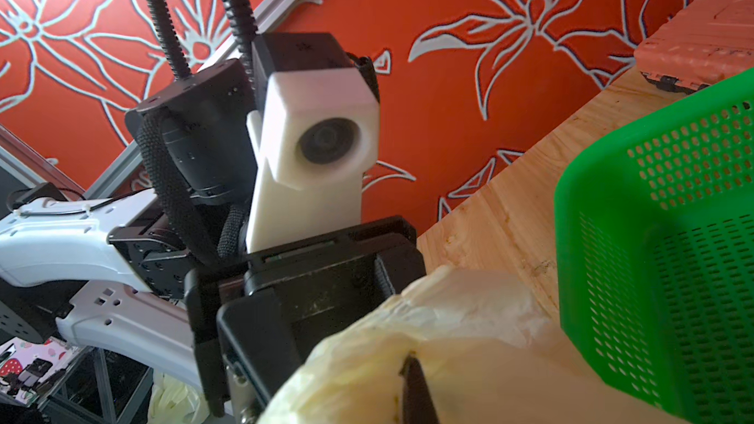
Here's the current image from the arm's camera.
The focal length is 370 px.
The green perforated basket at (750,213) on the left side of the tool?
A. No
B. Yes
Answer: A
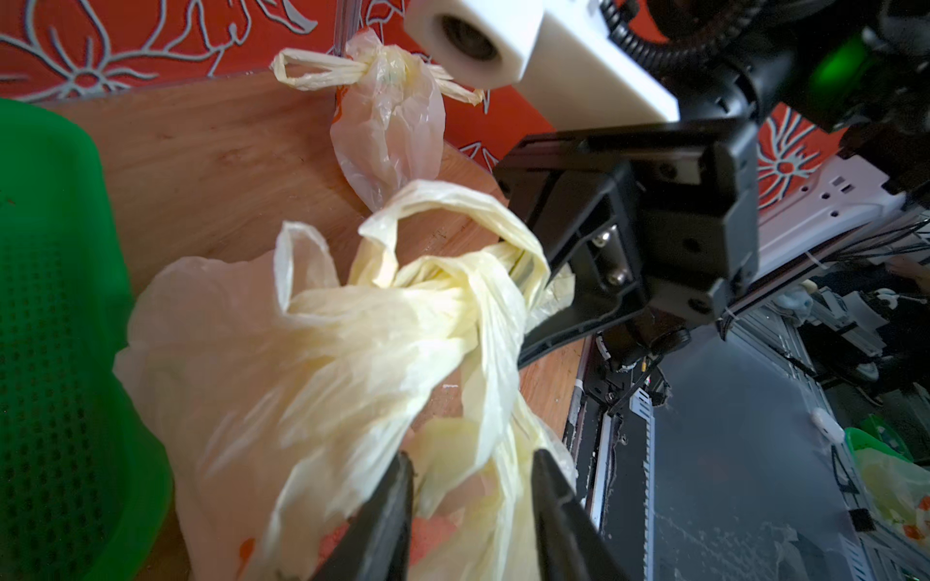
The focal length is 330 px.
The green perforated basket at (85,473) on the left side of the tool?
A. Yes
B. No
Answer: A
